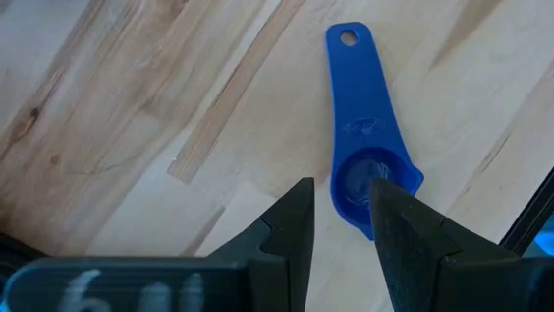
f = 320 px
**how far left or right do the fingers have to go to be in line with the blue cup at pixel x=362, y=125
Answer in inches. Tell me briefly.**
0.7 inches to the right.

